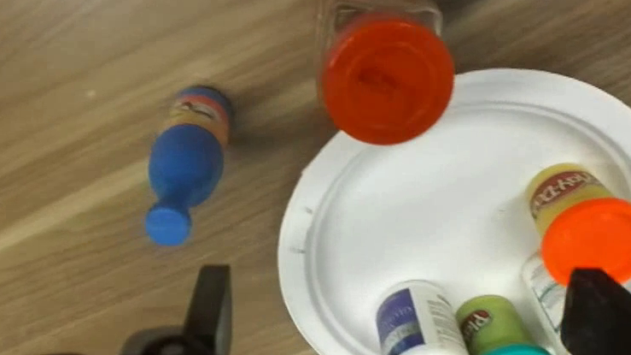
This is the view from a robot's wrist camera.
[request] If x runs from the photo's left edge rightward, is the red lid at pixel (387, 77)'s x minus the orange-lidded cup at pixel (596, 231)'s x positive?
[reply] No
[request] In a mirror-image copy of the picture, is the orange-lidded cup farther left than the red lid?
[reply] Yes
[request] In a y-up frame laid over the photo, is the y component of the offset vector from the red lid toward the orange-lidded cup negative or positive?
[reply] Negative
